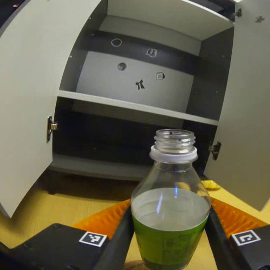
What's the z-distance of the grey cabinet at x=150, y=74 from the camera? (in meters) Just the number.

0.627

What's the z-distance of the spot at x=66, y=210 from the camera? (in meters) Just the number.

0.375

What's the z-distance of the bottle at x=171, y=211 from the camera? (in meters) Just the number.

0.094

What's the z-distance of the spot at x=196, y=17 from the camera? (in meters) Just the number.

0.419

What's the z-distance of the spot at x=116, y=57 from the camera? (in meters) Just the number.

0.587

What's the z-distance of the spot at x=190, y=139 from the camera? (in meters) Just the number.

0.103

